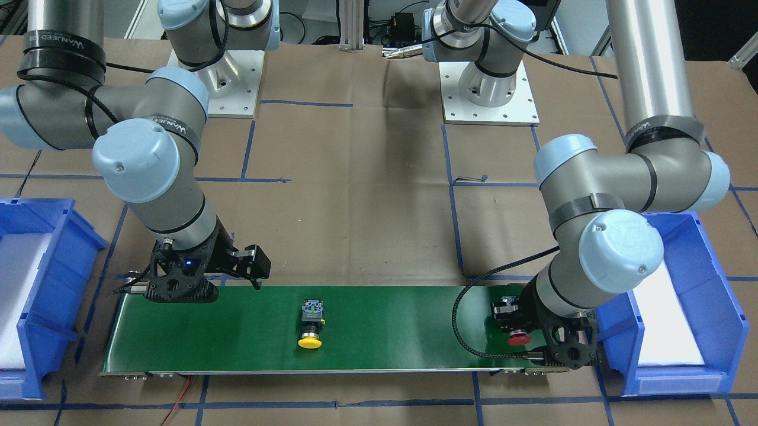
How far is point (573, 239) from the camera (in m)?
0.452
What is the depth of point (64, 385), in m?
0.730
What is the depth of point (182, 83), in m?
0.499
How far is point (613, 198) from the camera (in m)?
0.460
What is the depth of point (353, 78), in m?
1.144
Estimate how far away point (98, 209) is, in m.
0.905
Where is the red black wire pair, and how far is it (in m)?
(189, 379), 0.734 m
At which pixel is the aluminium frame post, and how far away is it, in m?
(352, 12), 1.088 m
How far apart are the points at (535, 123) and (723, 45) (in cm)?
149.4
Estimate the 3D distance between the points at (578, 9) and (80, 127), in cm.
299.2
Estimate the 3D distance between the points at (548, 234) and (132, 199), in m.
0.814
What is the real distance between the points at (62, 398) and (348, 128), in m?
0.792
